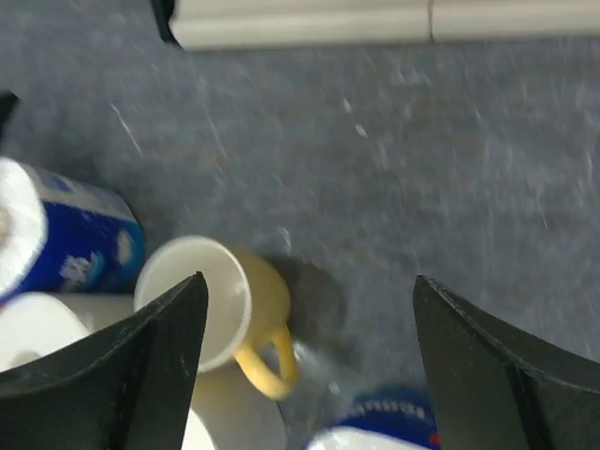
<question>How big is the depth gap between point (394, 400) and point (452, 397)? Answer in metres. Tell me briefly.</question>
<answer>Depth difference is 0.198 meters.</answer>
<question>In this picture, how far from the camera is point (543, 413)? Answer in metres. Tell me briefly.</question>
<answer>I'd say 0.065 meters.</answer>
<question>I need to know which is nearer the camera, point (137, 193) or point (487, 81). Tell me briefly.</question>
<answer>It looks like point (487, 81) is nearer.</answer>
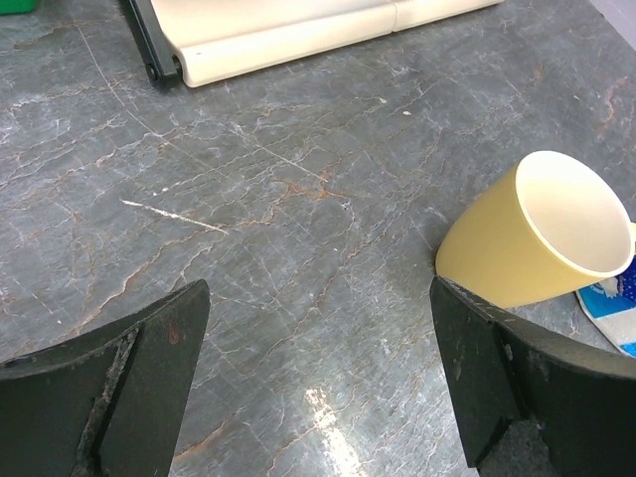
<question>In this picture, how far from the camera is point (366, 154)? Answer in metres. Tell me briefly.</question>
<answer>I'd say 0.326 meters.</answer>
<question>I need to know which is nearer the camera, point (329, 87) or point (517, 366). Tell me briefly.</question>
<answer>It looks like point (517, 366) is nearer.</answer>
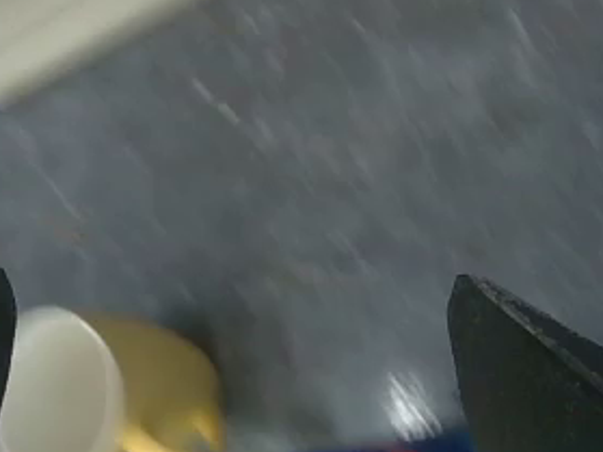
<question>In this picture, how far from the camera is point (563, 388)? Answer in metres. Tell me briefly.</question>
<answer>I'd say 0.101 meters.</answer>
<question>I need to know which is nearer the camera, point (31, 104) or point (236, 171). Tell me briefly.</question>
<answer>It looks like point (236, 171) is nearer.</answer>
